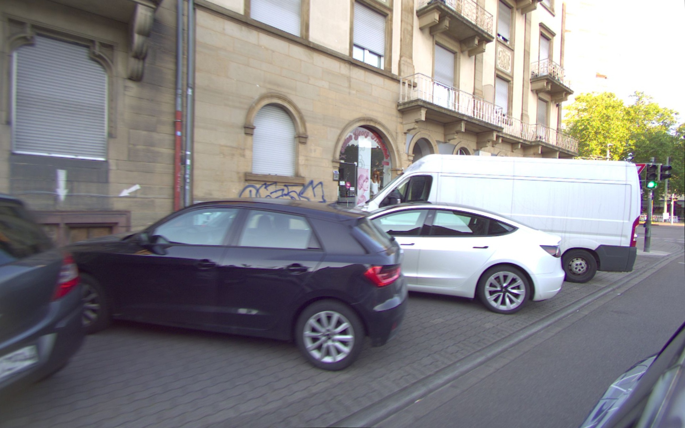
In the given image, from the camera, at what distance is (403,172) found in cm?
763

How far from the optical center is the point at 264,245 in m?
3.24

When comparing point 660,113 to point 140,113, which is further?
point 660,113

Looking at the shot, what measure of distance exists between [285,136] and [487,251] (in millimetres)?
6537

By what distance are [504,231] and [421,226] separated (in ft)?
3.97

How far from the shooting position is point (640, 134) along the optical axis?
2187 inches

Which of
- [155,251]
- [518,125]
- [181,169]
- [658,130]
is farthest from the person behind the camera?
[658,130]

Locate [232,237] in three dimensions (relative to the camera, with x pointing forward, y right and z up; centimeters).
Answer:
(337, -100, -25)

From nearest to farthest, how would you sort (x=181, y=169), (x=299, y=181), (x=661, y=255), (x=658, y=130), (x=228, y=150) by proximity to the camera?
(x=181, y=169)
(x=228, y=150)
(x=299, y=181)
(x=661, y=255)
(x=658, y=130)

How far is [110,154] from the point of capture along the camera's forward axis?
23.0 ft

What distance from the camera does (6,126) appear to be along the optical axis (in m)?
6.06

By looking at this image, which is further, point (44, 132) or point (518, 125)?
point (518, 125)

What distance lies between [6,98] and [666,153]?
230 feet

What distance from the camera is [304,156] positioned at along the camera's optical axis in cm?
996

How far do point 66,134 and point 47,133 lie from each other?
28 centimetres

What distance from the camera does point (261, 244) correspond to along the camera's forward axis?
3.39 m

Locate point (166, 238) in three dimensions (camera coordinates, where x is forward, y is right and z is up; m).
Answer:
(3.54, -1.71, -0.27)

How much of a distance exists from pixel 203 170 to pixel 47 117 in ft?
9.50

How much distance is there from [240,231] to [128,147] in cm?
538

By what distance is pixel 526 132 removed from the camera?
1877cm

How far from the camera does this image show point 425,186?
7.36 meters

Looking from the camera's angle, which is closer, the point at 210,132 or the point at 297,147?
the point at 210,132

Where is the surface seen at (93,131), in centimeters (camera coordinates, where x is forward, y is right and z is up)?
(703, -486, 150)
